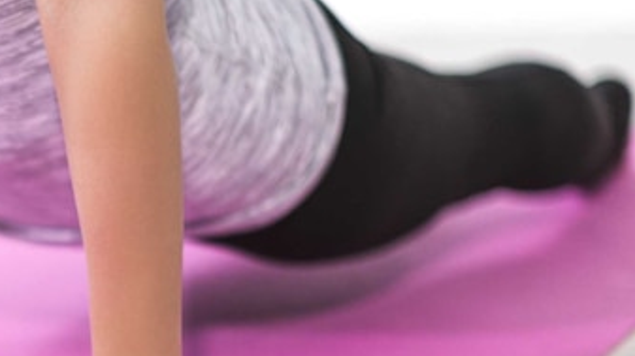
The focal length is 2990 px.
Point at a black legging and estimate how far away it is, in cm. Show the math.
Position in the image: (438, 149)
Edge pixels: (200, 236), (618, 89)
Span in pixels = √((618 - 200)² + (236 - 89)²) = 443 px
Real span ≈ 44.0 cm
Distance = focal length · real span / span in pixels = 2990 · 44.0 / 443 = 297.0 cm
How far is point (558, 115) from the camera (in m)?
3.247
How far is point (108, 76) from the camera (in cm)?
231.2
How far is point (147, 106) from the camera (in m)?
2.320
